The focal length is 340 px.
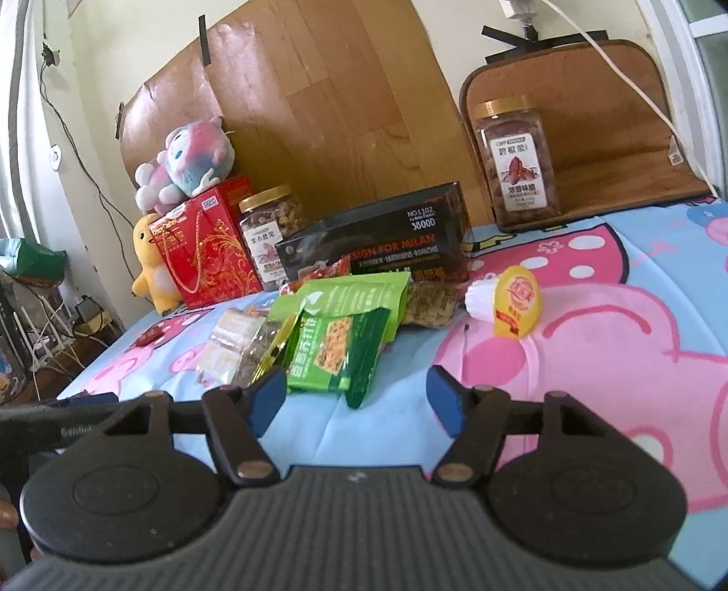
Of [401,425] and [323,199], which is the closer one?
[401,425]

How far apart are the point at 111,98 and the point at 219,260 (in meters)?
0.64

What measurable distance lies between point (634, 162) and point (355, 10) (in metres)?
0.52

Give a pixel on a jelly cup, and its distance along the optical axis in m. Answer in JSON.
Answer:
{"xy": [510, 303], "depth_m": 0.205}

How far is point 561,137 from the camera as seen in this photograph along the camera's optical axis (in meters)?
0.41

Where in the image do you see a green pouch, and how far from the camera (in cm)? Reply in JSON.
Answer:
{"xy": [346, 296], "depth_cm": 27.6}

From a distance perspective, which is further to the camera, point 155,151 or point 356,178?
point 155,151

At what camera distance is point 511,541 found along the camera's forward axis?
0.121 feet

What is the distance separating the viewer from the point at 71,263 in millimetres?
750

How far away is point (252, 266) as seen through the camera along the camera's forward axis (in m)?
0.55

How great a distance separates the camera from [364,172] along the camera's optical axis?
562 millimetres

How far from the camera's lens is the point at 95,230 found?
0.72 meters

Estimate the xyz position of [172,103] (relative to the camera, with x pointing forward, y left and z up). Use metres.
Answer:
(0.585, 0.410, 0.421)

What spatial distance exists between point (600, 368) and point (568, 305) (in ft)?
0.23

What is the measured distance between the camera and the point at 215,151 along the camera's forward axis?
1.706 ft

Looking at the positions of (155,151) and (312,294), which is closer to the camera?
(312,294)

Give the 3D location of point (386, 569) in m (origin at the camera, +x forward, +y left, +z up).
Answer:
(0.035, -0.004, -0.038)

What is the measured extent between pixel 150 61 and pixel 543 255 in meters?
0.88

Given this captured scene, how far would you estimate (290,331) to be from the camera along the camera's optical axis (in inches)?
10.62
